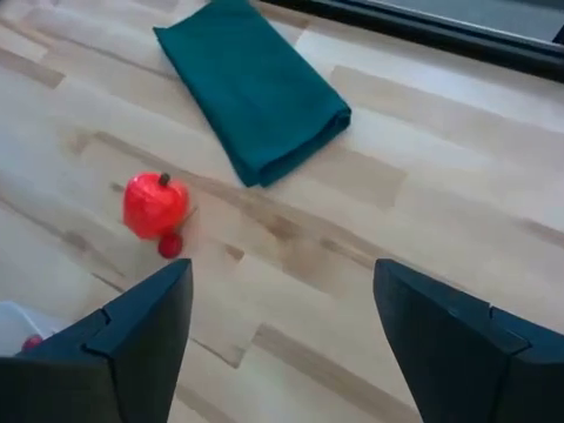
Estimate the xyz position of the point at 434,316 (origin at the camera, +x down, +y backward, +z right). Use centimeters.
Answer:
(2.2, -8.1, 3.1)

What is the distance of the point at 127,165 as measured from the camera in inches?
15.42

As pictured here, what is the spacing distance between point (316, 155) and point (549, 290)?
0.702 feet

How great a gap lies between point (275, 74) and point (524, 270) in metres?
0.286

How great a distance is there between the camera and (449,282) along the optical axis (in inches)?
12.22

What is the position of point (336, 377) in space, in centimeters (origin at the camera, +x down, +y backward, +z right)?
(12.7, -29.5, 4.1)

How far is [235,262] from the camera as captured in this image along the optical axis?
0.338 m

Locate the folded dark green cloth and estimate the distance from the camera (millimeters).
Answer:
(250,86), 396 millimeters

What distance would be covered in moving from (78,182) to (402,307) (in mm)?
389

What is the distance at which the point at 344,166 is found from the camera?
1.179ft

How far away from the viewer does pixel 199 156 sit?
0.383 m

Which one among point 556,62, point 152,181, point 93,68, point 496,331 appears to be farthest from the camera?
point 93,68

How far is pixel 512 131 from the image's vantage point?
351mm

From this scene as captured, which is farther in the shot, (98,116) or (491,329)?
(98,116)

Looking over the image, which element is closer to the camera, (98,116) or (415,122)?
(415,122)

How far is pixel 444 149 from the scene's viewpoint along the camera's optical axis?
35.2cm

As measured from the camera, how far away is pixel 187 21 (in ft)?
1.441

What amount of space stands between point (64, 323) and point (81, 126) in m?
0.217

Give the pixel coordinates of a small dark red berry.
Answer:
(169, 244)
